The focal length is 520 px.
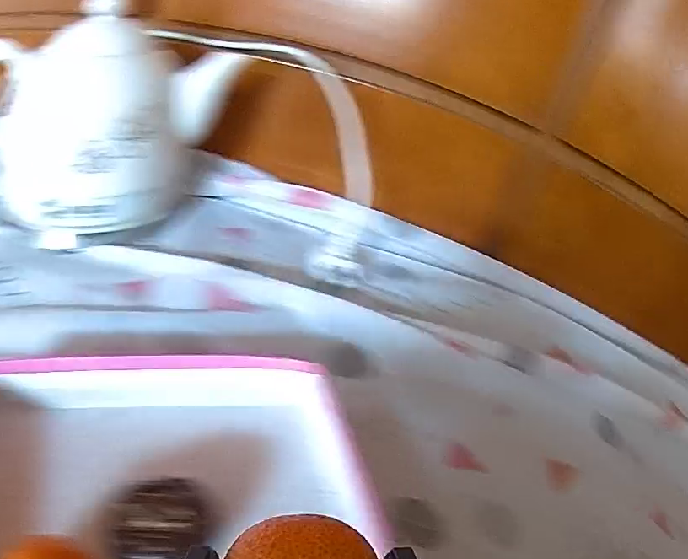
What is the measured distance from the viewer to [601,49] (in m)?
0.39

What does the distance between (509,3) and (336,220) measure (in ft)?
0.84

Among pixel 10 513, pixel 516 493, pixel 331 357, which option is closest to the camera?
pixel 10 513

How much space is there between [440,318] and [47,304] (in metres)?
0.29

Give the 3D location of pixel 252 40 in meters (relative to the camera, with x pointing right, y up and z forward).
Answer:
(-0.076, 0.225, 0.439)

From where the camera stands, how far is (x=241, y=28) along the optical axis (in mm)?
432

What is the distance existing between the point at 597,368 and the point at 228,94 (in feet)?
1.37

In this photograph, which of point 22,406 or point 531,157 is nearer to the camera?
point 22,406

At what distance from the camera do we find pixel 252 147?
0.48 metres

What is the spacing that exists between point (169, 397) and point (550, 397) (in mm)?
277

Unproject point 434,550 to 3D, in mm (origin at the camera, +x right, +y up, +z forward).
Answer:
(47, -130, 227)

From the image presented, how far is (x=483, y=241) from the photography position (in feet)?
1.62

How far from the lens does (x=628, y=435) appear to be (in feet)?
1.22

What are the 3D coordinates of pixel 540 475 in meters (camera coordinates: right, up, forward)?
(0.131, -0.120, 0.303)

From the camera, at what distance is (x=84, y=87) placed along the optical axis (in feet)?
1.03

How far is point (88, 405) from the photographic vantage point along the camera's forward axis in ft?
0.77

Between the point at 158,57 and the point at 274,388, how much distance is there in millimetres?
266

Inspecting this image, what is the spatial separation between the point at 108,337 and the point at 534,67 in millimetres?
397

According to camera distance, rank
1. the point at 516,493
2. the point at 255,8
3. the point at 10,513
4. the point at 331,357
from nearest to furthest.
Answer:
1. the point at 10,513
2. the point at 516,493
3. the point at 331,357
4. the point at 255,8

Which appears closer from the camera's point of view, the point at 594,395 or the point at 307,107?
the point at 594,395

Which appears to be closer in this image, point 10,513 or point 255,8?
point 10,513

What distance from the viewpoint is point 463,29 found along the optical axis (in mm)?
405

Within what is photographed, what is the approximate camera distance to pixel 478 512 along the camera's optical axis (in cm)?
25.8
